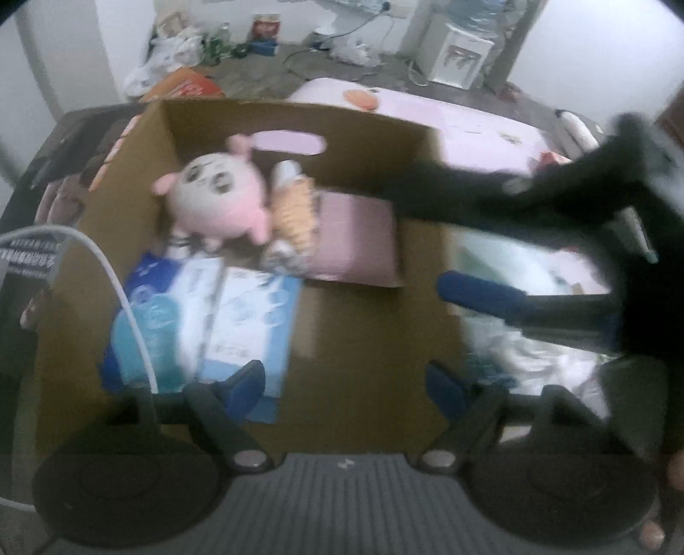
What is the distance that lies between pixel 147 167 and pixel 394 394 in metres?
0.328

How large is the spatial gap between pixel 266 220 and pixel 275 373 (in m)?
0.145

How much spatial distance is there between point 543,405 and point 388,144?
296 millimetres

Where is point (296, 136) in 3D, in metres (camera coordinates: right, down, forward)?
(-0.052, -0.173, 0.320)

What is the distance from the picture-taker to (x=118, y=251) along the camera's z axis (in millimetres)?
237

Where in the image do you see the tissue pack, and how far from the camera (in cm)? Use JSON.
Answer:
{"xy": [205, 329], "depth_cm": 26.2}

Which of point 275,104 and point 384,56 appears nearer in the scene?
point 275,104

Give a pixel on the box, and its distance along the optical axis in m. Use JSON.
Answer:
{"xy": [376, 325], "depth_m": 0.301}

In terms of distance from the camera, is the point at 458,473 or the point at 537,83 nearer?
the point at 458,473

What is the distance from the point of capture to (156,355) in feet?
0.742

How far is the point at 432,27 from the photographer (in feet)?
3.773

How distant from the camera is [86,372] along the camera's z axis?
7.62 inches

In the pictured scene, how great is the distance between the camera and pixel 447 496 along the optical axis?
0.048 meters

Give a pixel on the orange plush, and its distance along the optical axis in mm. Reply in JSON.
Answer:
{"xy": [295, 209], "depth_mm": 299}

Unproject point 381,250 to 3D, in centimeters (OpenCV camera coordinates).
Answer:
(3.8, -4.3, 31.6)

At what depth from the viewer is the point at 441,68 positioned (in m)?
1.284

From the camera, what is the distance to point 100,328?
0.217 m

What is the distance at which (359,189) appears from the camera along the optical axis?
36.8 centimetres

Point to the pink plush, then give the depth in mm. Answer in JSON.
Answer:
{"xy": [218, 197], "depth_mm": 267}

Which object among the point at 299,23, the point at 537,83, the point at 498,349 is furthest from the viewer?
the point at 537,83

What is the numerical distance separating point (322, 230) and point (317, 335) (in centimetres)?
10.4
